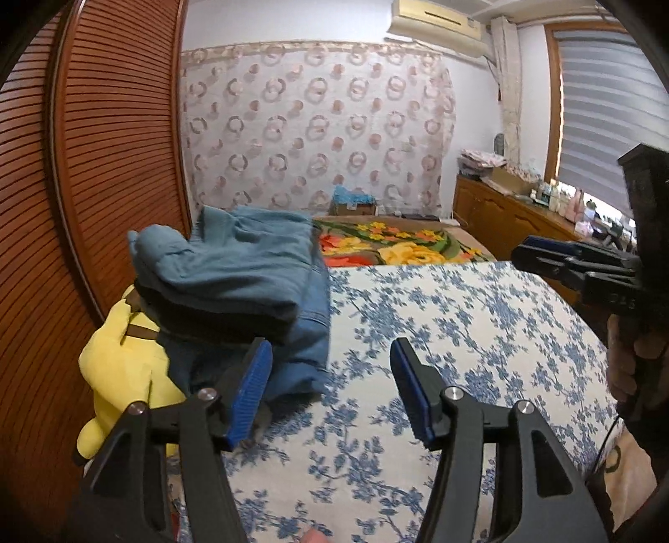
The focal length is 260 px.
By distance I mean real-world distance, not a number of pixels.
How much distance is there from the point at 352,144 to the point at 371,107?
36.3 centimetres

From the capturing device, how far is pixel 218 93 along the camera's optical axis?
1.468 metres

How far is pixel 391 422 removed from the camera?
23.0 centimetres

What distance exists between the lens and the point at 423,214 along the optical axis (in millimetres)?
2106

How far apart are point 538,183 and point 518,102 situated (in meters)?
0.757

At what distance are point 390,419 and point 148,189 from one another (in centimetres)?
101.2

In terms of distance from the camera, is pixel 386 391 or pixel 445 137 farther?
pixel 445 137

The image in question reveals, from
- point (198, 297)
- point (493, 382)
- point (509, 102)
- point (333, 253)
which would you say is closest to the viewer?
point (198, 297)

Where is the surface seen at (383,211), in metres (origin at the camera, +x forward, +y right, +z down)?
(2.147, 0.440, -0.572)

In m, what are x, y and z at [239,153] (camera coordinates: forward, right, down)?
(1.771, -0.739, -0.991)

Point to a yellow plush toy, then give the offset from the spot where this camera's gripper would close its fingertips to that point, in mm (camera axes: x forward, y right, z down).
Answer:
(121,376), offset (171, -357, 132)

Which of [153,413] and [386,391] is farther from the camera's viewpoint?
[386,391]

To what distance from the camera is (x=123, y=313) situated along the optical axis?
387mm

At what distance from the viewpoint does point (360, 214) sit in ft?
6.291

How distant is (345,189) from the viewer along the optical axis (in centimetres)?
204.6

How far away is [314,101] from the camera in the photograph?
1.640 metres

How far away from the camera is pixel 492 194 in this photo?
5.345 ft

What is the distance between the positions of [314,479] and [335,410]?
3.16 inches
